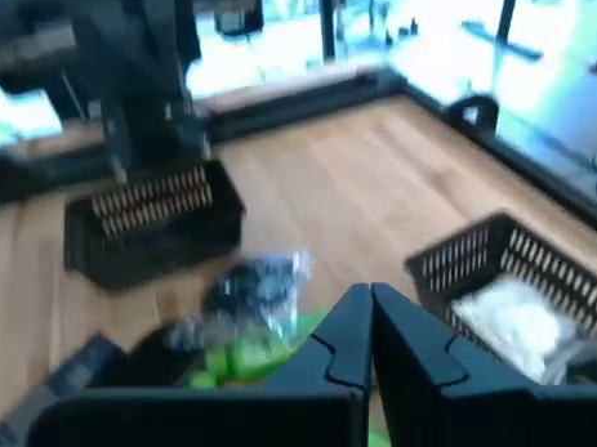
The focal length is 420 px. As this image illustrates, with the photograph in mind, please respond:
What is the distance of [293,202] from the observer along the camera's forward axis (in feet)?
1.54

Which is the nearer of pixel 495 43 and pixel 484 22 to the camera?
pixel 495 43

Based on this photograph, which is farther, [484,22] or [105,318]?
[484,22]

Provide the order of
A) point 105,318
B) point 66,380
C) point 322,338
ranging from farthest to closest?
point 105,318, point 66,380, point 322,338

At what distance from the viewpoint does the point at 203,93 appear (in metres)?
0.68

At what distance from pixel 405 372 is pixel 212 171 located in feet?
1.36

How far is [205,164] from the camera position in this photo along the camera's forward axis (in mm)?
460

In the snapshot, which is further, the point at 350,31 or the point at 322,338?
the point at 350,31

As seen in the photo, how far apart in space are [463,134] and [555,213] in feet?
0.55

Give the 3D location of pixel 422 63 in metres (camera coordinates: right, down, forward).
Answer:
(0.823, -1.060, 2.700)

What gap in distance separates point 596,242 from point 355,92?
15.34 inches

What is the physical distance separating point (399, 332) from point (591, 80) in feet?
9.63

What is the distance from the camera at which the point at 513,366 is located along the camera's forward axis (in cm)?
26.7

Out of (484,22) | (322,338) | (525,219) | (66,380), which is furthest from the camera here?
(484,22)

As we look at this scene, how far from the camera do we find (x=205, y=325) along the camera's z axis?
1.083ft

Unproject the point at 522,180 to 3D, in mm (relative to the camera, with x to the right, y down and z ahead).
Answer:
(255, -48, 452)

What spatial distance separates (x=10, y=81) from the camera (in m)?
0.29

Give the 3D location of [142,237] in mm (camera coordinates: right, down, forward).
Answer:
(-159, 15, 444)

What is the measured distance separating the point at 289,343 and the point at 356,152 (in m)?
0.30

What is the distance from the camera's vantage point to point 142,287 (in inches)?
15.79

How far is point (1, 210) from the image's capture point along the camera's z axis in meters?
0.52

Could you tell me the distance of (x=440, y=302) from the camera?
302mm

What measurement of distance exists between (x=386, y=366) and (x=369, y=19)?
11.610 feet
